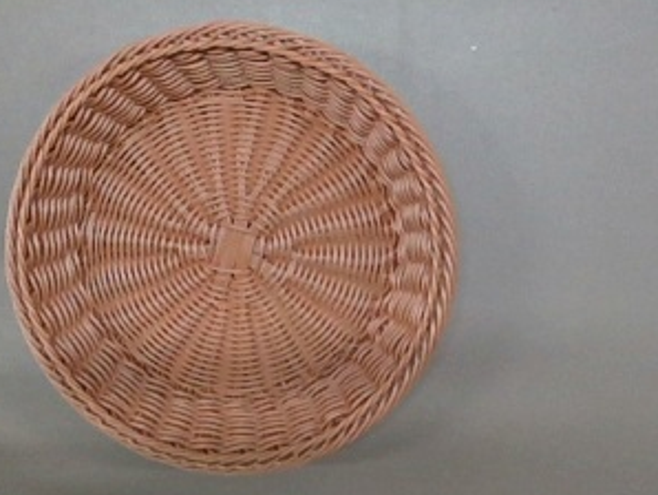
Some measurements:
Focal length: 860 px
distance from camera to the spot at pixel x=111, y=414: 57.1 cm.
distance from camera to the spot at pixel x=597, y=270: 61.2 cm.
distance from camera to the spot at pixel x=389, y=219: 59.2 cm.
distance from camera to the spot at pixel x=542, y=440: 62.5 cm.
distance from camera to the spot at pixel x=391, y=166: 57.6 cm.
